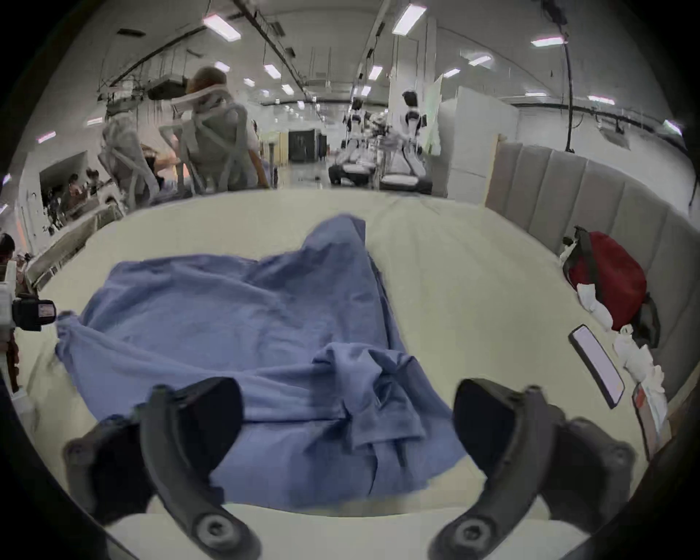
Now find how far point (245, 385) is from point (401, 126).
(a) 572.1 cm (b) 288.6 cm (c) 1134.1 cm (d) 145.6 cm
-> (b)
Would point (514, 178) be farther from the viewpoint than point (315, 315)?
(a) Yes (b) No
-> (a)
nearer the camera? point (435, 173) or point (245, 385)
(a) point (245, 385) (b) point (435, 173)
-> (a)
